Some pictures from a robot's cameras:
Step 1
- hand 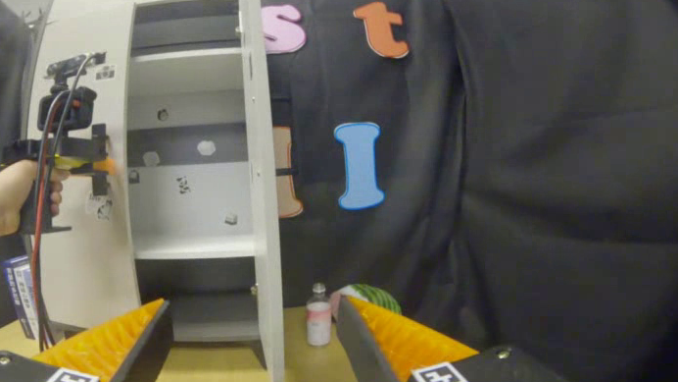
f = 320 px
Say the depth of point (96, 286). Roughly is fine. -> Its depth is about 46 centimetres.
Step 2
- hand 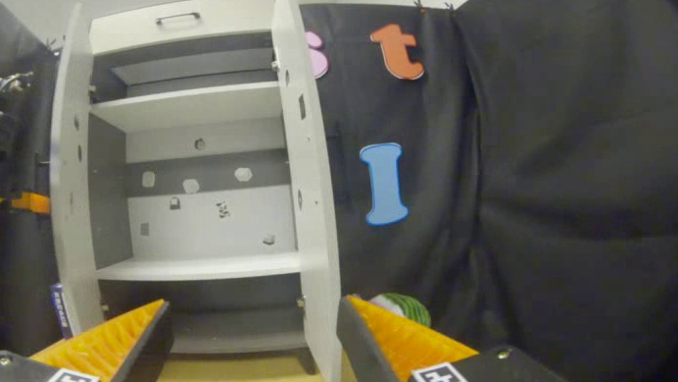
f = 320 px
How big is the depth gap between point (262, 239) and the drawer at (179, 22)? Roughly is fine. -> 33 centimetres behind.
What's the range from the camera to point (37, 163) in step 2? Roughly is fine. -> Roughly 66 centimetres from the viewpoint.
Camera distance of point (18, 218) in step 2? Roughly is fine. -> I'd estimate 61 centimetres.
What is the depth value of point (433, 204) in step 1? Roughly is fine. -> It's 113 centimetres away.
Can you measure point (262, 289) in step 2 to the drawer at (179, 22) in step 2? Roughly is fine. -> That's roughly 93 centimetres.
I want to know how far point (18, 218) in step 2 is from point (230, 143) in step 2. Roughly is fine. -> Roughly 79 centimetres.
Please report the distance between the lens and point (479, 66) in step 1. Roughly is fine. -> Roughly 102 centimetres.
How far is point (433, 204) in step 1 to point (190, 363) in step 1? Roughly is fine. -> My estimate is 96 centimetres.
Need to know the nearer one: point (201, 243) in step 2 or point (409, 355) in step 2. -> That's point (409, 355) in step 2.
